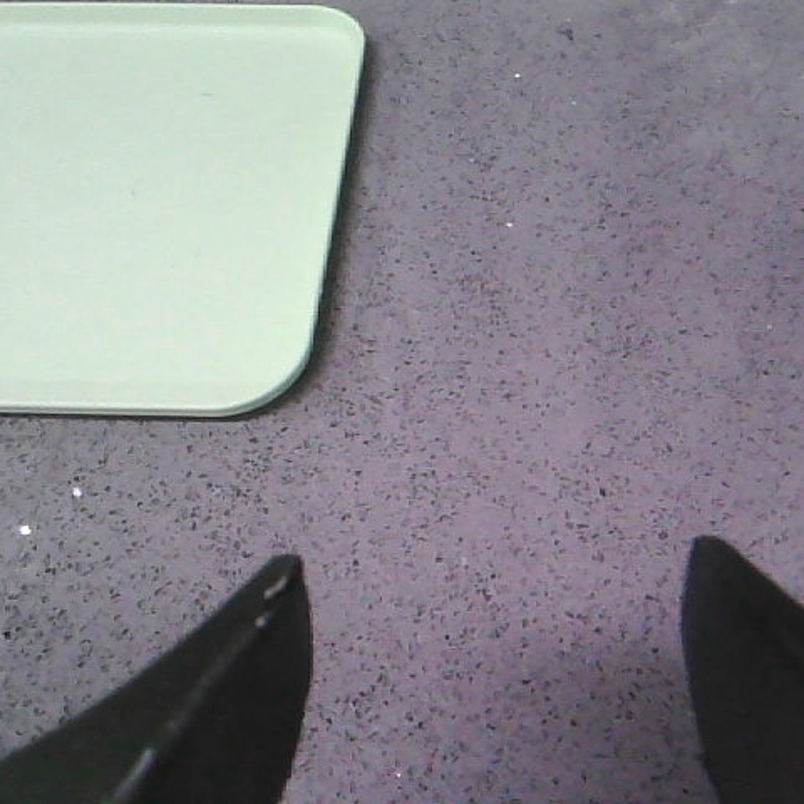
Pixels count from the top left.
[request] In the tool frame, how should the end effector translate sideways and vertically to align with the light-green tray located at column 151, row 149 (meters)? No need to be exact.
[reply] 0.18 meters to the left, 0.03 meters up.
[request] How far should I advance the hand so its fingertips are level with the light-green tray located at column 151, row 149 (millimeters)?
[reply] 331 millimeters.
